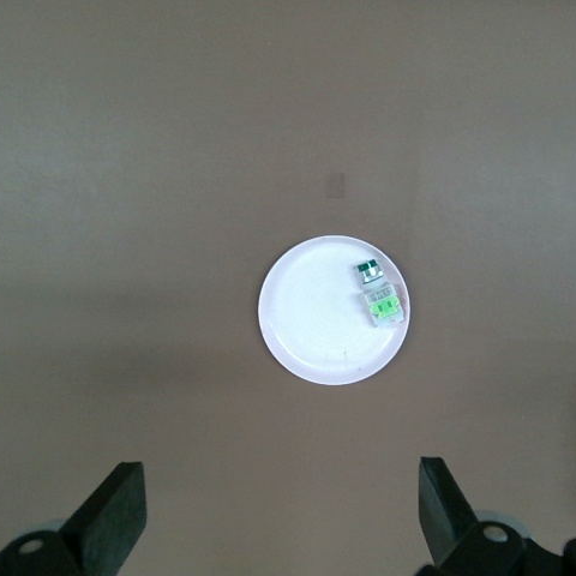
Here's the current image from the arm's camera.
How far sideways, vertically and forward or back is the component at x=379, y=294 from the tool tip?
8.6 cm to the right, 2.6 cm up, 39.2 cm forward
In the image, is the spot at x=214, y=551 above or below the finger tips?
below
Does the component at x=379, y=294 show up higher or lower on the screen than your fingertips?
higher
